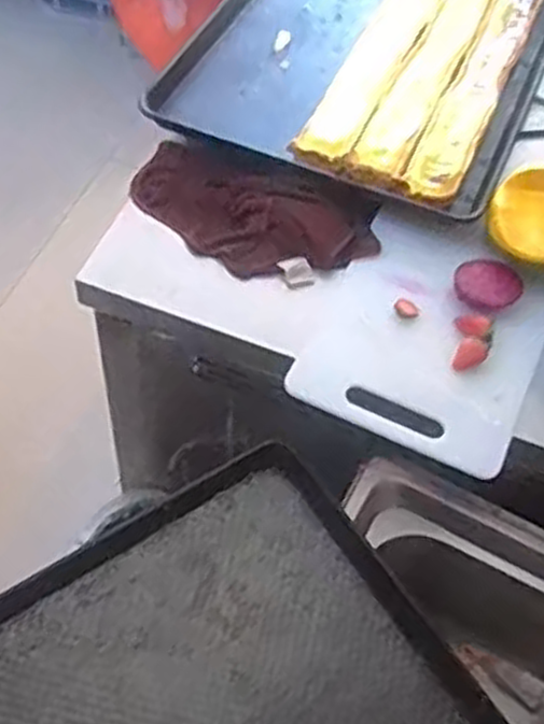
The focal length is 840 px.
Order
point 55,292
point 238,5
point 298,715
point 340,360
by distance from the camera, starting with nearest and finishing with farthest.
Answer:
point 298,715
point 340,360
point 238,5
point 55,292

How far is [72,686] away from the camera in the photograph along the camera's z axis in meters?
0.70

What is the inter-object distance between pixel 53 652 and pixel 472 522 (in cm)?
41.8

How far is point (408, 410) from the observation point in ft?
2.59

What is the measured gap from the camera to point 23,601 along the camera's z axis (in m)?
0.71

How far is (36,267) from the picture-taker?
1808 mm

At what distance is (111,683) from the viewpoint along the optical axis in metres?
0.71

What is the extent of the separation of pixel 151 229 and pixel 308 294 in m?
0.18

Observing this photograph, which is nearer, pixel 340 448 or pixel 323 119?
pixel 340 448

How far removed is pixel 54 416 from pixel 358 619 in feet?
3.17

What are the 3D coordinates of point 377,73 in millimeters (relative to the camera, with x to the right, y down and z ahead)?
(126, -345, 1019)

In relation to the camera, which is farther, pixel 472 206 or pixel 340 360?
pixel 472 206

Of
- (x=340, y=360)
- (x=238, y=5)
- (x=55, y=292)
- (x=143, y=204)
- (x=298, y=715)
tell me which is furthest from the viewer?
(x=55, y=292)

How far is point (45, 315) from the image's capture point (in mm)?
1715

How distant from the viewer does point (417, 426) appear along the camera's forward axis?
78.2 cm

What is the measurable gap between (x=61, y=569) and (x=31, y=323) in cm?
106.8

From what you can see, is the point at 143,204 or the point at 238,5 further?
the point at 238,5

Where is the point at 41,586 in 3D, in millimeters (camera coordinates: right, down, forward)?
(-199, 194, 719)

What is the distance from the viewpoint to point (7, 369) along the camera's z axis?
1.65m

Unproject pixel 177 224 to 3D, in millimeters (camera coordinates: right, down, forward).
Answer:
(-101, -147, 895)

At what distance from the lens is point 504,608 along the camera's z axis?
3.060ft

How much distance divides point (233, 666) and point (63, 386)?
98.0cm

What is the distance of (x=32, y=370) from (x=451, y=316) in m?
1.03
